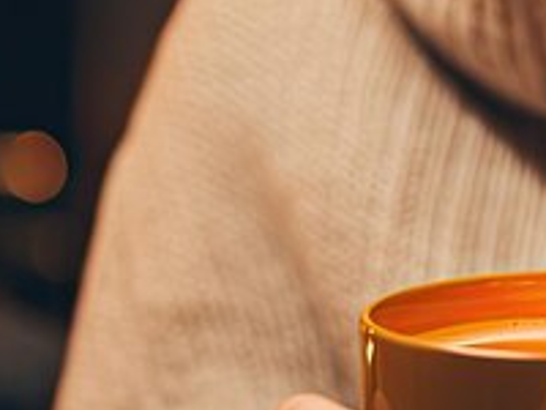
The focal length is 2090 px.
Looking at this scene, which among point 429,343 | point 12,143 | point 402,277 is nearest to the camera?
point 429,343

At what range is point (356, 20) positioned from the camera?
1.05 metres

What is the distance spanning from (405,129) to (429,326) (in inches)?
14.9

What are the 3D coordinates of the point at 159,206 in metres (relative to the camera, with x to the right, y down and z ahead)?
(-0.06, 0.00, 1.04)

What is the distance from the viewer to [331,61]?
103cm

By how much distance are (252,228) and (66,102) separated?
6.00 feet

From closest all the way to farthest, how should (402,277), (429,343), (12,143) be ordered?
1. (429,343)
2. (402,277)
3. (12,143)

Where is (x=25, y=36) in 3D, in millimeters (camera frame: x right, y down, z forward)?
(-330, -224, 2821)

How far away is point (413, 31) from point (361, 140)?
0.07 m

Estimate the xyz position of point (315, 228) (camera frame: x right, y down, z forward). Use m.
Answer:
(0.02, 0.01, 0.99)

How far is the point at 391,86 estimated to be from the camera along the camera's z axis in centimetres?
102

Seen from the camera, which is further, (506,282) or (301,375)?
(301,375)

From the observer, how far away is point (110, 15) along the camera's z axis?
2647mm

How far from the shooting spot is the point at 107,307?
1.04 meters

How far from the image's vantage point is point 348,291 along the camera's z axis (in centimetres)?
97

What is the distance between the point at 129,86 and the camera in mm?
2464

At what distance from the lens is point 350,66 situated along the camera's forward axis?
1027 millimetres

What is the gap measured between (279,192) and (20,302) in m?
1.64

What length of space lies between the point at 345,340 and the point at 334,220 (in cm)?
6

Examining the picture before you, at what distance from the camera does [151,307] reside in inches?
39.9

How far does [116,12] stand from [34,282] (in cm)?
35

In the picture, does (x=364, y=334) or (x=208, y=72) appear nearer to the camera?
(x=364, y=334)

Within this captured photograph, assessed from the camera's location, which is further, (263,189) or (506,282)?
(263,189)
